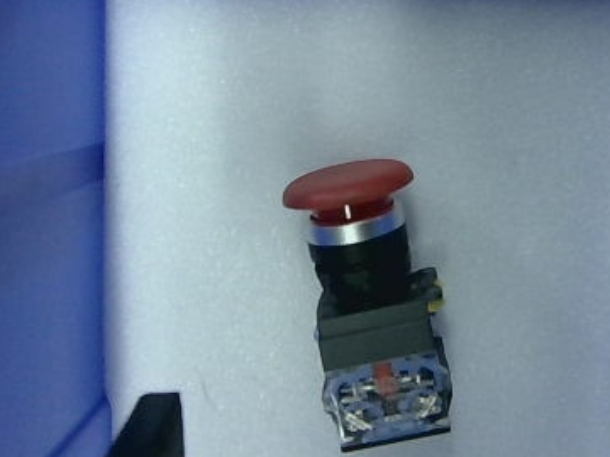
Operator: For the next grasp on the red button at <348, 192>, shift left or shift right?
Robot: Left.
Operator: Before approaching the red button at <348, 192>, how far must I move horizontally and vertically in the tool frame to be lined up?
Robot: Left: 1.8 cm, up: 3.4 cm.
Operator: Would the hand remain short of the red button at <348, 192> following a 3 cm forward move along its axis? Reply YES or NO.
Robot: YES.
